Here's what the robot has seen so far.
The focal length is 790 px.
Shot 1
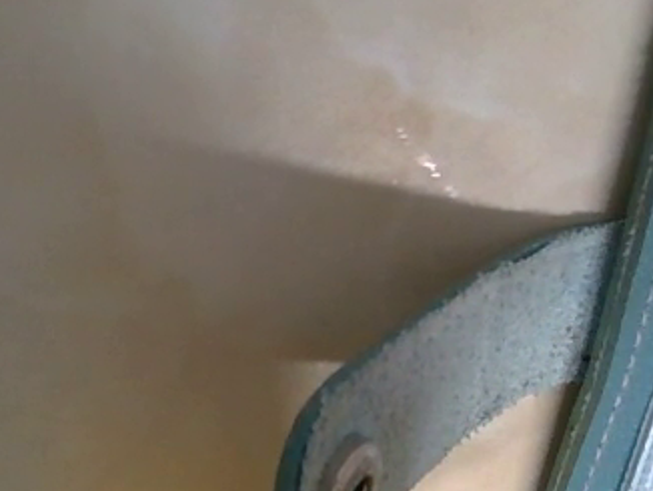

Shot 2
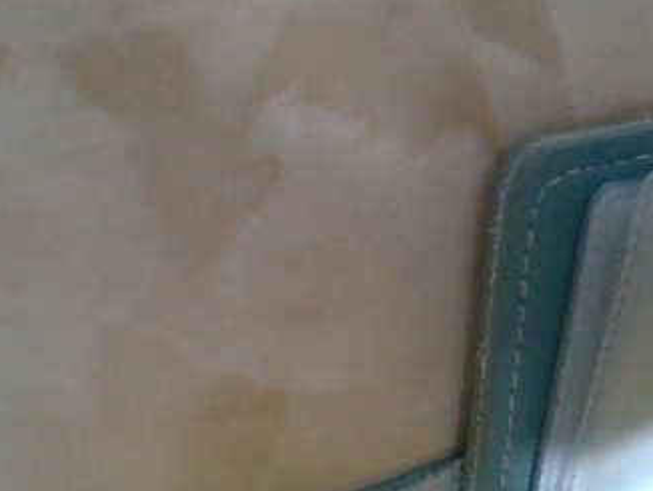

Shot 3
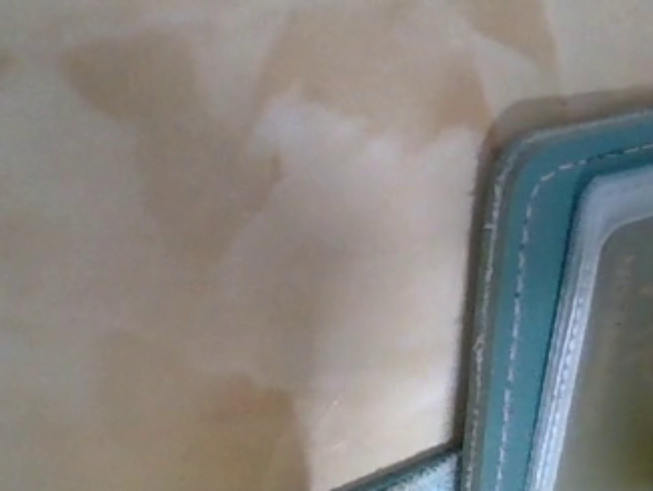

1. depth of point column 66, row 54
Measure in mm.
It's 59 mm away.
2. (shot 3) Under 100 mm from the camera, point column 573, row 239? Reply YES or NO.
YES.
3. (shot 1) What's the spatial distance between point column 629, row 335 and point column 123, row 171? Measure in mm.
About 60 mm, straight-line.
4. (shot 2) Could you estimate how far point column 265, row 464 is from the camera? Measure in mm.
Estimated at 85 mm.
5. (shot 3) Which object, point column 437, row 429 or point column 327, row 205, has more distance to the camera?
Point column 437, row 429 is more distant.
